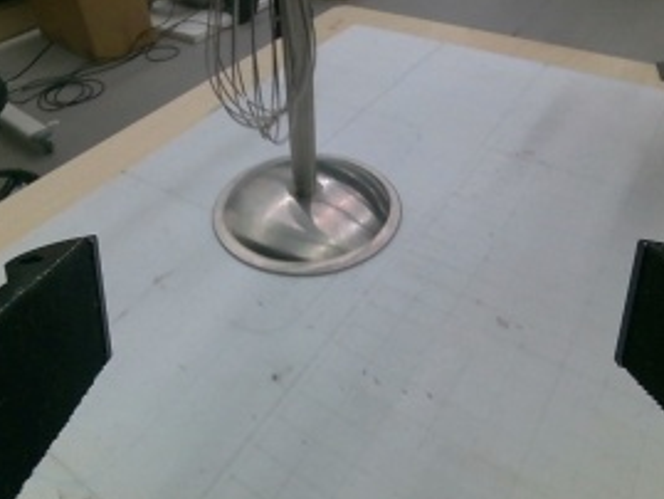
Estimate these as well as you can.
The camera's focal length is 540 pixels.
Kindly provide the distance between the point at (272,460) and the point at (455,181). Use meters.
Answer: 0.273
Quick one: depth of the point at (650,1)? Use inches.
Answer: 93.2
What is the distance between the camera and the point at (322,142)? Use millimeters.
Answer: 500
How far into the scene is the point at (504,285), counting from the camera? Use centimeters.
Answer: 36.9
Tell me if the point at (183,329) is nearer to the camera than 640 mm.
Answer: yes
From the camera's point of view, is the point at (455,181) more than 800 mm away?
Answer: no
